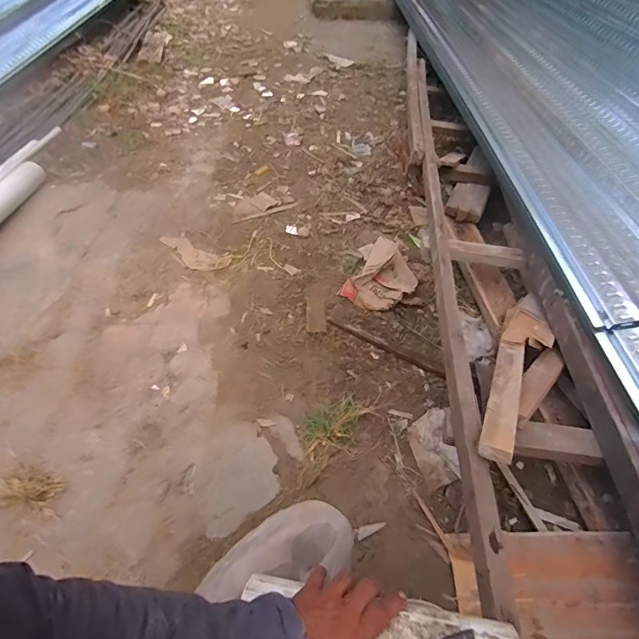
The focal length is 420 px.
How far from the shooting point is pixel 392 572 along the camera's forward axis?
2.829ft

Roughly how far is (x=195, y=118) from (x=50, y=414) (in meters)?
1.597

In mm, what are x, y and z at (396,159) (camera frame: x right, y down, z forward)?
(342, -707, 1817)

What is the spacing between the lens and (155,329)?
3.990 ft

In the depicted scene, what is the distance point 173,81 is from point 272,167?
1.050m

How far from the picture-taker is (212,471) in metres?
0.978

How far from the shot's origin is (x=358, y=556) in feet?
2.882

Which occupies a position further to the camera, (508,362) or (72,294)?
(72,294)

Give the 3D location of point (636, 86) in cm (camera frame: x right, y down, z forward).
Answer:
(112.7, -82.7, 143.3)

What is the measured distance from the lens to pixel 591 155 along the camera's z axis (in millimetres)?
1279

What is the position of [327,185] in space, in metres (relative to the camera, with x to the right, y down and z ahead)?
(0.035, -0.556, 1.718)

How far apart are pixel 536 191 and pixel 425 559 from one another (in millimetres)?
1029

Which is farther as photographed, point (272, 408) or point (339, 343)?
point (339, 343)

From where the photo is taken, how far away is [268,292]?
132.6 centimetres

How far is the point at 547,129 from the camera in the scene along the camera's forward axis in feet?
4.724

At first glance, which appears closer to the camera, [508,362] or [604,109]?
[508,362]

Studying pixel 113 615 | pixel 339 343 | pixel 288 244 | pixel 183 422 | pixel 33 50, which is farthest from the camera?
pixel 33 50

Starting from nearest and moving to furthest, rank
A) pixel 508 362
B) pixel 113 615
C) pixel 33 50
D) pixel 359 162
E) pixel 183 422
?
pixel 113 615, pixel 508 362, pixel 183 422, pixel 359 162, pixel 33 50

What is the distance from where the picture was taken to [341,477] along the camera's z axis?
966mm

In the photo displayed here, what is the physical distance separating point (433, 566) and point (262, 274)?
94.4 cm

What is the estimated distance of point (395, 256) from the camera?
1.357m

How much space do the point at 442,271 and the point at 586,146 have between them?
74.1 cm

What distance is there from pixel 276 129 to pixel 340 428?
1.556 meters
